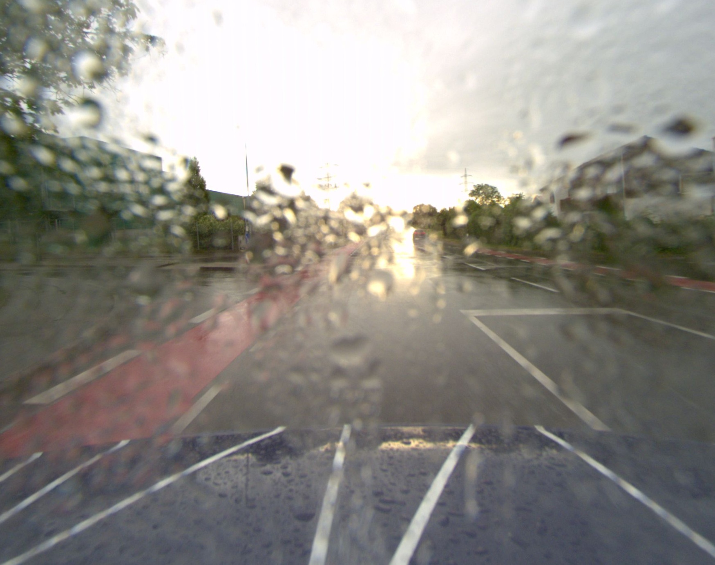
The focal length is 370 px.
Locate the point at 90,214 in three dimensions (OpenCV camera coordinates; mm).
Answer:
(-23112, -5902, 30997)

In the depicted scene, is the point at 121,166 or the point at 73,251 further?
the point at 121,166

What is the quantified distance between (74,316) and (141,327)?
152 centimetres

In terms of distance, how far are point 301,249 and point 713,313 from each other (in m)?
28.7

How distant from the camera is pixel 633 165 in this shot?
2849cm

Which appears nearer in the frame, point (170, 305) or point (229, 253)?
point (170, 305)

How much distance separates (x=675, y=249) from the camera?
20.2 meters

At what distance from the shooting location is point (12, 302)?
8.57 m

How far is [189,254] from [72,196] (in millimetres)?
15068

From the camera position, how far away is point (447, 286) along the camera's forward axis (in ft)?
36.0

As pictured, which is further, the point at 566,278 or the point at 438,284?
the point at 566,278

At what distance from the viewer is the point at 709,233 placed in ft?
63.7

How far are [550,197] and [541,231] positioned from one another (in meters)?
19.3

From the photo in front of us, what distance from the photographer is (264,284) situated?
12.3 metres

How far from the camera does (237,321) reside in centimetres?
734

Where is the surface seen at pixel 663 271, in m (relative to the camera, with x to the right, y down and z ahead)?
(16.61, -0.71, 20.76)

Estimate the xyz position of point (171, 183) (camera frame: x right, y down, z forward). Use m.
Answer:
(-19.07, -10.15, 36.61)

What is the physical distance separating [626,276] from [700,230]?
404cm

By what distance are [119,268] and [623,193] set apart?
34.6 metres

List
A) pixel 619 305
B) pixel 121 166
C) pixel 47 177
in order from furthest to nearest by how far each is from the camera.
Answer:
pixel 121 166 > pixel 619 305 > pixel 47 177

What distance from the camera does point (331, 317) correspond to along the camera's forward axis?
25.1 ft

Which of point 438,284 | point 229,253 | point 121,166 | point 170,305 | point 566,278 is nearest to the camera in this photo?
point 170,305

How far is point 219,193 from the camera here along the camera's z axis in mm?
53089
